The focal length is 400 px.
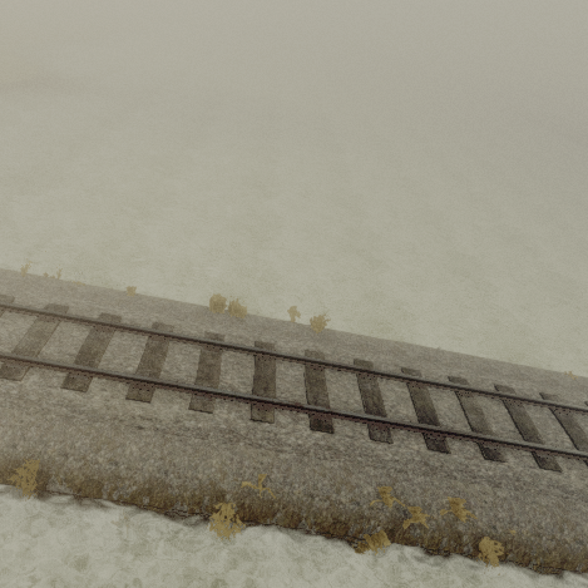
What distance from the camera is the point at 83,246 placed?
14.3 meters

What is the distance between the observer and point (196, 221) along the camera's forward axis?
59.1 ft

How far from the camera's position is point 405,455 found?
968cm

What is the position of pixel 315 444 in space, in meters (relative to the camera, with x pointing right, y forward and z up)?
(0.42, 9.24, -3.33)

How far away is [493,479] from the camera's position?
9954 mm

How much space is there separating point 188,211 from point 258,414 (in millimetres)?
12146

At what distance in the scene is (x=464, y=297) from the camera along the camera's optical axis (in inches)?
737

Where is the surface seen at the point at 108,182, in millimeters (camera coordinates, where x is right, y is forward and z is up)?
(-9070, 18414, 5460)

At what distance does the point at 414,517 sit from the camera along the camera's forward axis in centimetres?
882

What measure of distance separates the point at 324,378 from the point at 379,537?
359 centimetres

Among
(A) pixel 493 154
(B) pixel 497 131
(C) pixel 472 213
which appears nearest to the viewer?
(C) pixel 472 213

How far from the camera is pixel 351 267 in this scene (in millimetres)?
18293

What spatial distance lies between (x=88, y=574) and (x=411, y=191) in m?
27.0

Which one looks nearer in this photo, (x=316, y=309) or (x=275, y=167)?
(x=316, y=309)

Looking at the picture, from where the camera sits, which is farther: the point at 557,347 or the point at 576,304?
the point at 576,304

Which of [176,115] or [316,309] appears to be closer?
[316,309]

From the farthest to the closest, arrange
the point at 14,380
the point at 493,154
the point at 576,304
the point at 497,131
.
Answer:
the point at 497,131 > the point at 493,154 > the point at 576,304 > the point at 14,380

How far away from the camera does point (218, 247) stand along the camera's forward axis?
1677cm
